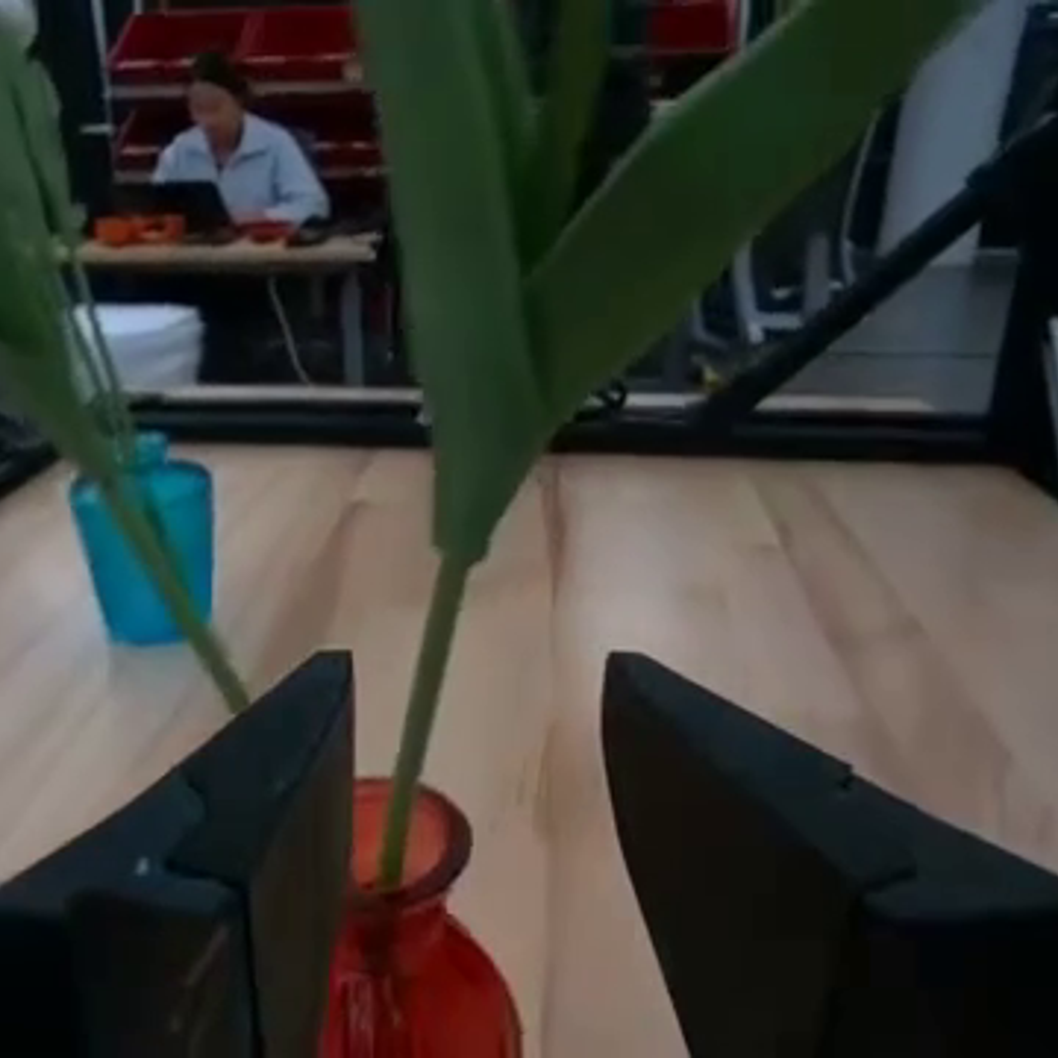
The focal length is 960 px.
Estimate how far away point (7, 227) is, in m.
0.132
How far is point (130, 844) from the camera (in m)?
0.063
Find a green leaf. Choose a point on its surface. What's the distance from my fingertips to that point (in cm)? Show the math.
Where the fingertips would meet: at (494, 703), depth ~ 11.0 cm
Green leaf: at (768, 119), depth ~ 8.3 cm
Forward = object depth - fingertip depth = 8.3 - 11.0 = -2.7 cm
Right of the fingertips ~ 2.2 cm
Down from the fingertips ~ -5.6 cm
Distance = sqrt(forward**2 + right**2 + down**2) = sqrt((-2.7)**2 + 2.2**2 + (-5.6)**2) = 6.6 cm
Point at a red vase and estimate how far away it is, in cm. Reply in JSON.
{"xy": [421, 1003], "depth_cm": 18.2}
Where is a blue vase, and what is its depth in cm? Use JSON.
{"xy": [168, 480], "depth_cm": 46.7}
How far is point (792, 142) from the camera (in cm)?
8.4
